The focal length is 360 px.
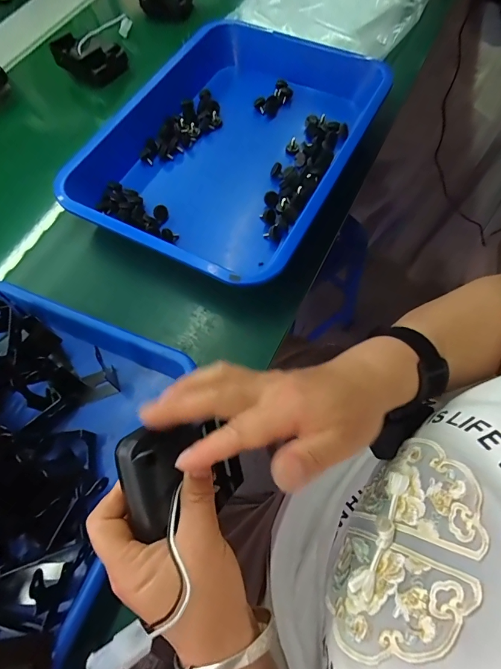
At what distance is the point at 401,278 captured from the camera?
1.14 metres

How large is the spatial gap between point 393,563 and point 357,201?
3.394 feet

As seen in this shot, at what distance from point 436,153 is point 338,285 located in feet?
1.32

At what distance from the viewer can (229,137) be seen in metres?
0.47

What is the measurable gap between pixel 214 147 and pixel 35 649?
50.8 cm

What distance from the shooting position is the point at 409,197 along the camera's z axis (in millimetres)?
1011

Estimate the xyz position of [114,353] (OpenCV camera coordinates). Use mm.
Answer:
(-129, 18, 343)

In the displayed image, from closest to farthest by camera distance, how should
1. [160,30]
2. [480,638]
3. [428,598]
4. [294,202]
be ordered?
[480,638]
[428,598]
[294,202]
[160,30]

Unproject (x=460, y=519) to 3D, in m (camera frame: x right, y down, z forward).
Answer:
(0.119, 0.104, 0.206)

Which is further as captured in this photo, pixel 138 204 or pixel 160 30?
pixel 160 30

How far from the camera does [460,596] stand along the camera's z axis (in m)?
0.18

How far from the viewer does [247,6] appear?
55.3 centimetres

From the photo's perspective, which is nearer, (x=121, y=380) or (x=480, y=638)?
(x=480, y=638)

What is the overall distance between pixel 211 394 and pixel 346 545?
5.91 inches

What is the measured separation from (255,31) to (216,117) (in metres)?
0.14

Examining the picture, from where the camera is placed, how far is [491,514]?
193 millimetres

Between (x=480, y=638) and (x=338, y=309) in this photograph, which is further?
(x=338, y=309)

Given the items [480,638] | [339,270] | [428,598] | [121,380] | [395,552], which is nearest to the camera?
[480,638]

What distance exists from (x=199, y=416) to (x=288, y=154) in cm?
36.5

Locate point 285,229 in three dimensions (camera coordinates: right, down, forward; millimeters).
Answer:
(38, -116, 400)

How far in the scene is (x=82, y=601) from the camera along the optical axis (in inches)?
10.22

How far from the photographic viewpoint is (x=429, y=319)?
12.69 inches

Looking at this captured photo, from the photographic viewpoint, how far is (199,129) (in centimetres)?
46.4
